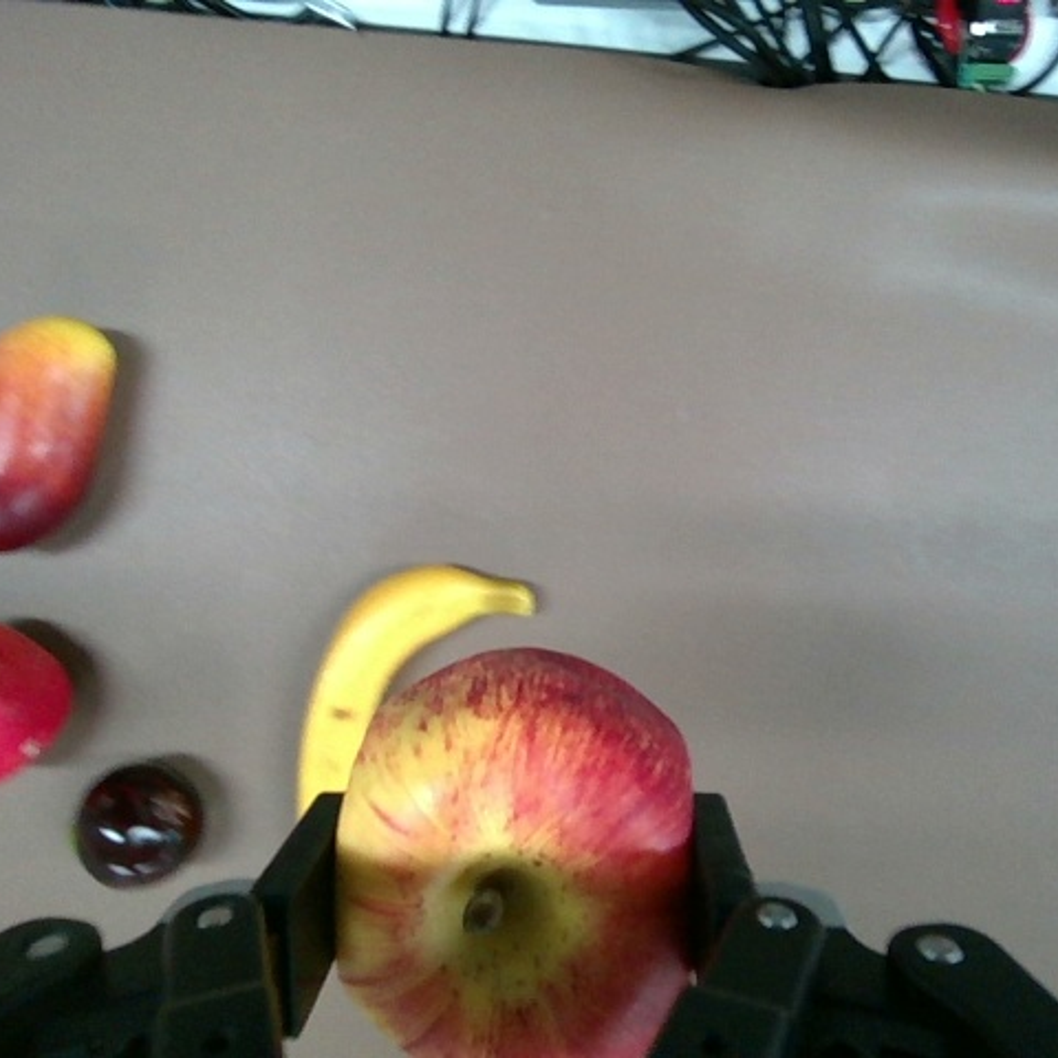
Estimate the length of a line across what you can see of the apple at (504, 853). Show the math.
True span: about 5.7 cm
Edges: (338, 853), (688, 853)
Span in the image = 688 - 338 = 350 px
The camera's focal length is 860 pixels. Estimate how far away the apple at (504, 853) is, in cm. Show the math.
Depth = focal length * true span / span in the image = 860 * 5.7 / 350 = 14.0 cm
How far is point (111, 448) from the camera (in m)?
0.45
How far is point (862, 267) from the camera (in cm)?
47.0
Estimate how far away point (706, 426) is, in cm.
46.8
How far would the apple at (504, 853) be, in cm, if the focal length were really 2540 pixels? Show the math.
Depth = focal length * true span / span in the image = 2540 * 5.7 / 350 = 41.4 cm
